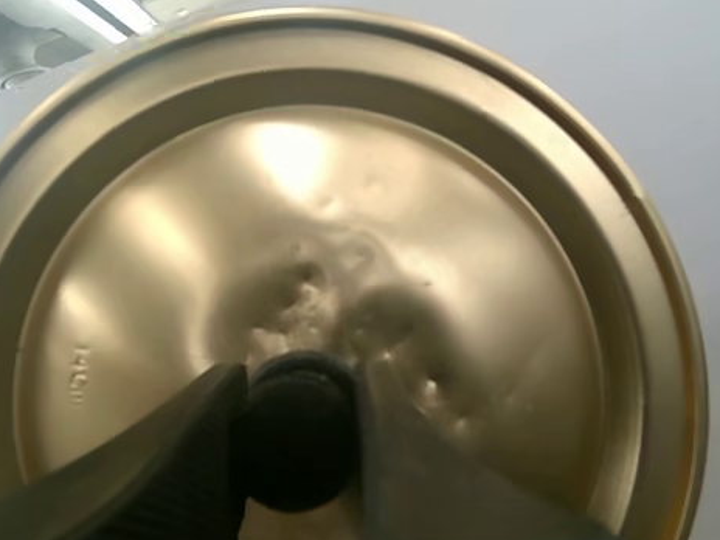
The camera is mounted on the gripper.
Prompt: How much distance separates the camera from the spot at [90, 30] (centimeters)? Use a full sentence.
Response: Looking through the camera, the spot at [90, 30] is about 310.3 cm away.

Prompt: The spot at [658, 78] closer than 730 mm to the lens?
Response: yes

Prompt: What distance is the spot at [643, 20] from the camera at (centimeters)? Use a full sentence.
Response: Seen from the camera, the spot at [643, 20] lies at a depth of 45.5 cm.

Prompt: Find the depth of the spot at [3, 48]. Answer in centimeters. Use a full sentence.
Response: From the lens, the spot at [3, 48] is about 303.0 cm away.

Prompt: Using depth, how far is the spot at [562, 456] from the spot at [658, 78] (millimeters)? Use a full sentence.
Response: The spot at [658, 78] lies at a distance from the spot at [562, 456] of about 407 mm.

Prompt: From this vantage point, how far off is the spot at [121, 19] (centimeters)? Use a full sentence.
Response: The camera is separated from the spot at [121, 19] by 293.5 cm.

